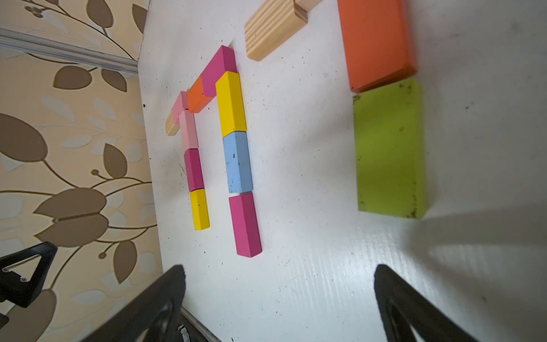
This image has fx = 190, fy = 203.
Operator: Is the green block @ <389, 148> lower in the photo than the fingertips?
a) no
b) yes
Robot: a) no
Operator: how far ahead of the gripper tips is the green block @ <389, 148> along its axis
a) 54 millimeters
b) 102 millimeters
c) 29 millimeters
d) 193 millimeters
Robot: c) 29 millimeters
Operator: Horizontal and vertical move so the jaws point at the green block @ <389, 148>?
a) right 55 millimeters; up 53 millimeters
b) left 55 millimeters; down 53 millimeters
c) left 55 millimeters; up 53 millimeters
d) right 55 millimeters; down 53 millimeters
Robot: a) right 55 millimeters; up 53 millimeters
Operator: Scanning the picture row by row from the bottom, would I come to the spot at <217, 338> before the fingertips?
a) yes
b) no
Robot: a) yes
